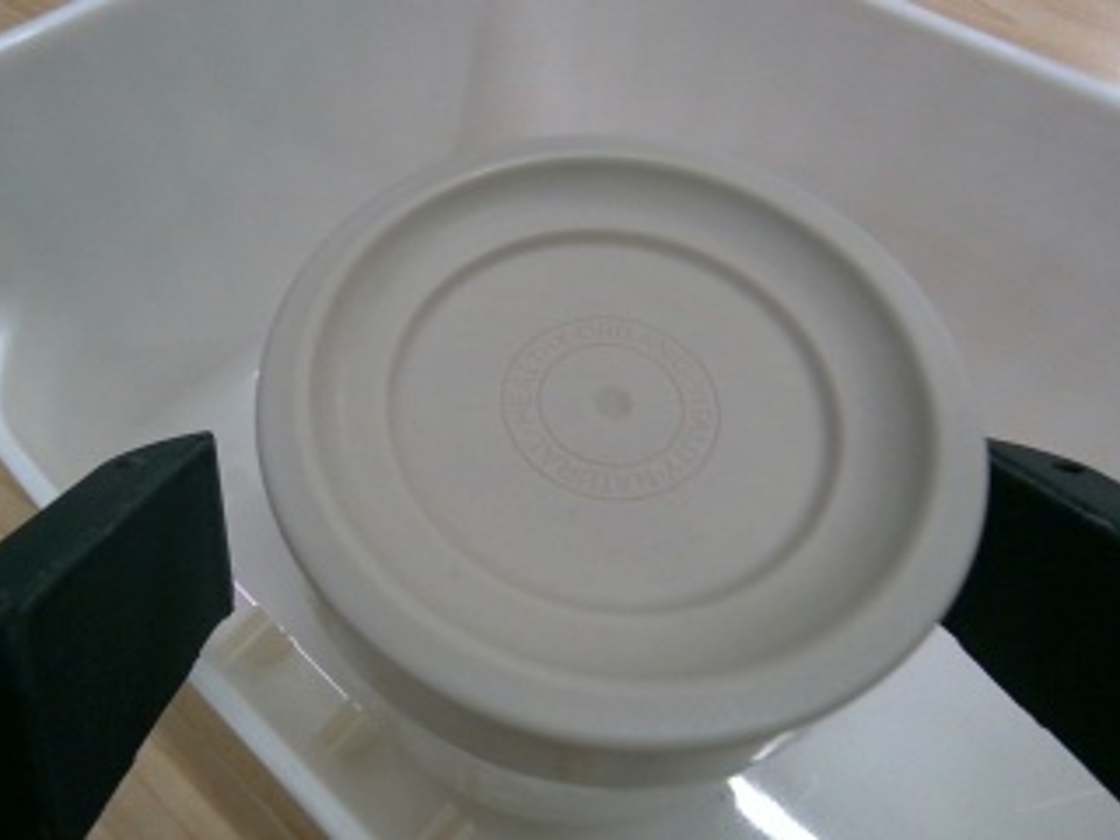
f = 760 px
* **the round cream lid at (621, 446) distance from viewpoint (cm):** 8.6
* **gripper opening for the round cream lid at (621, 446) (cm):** 7.2
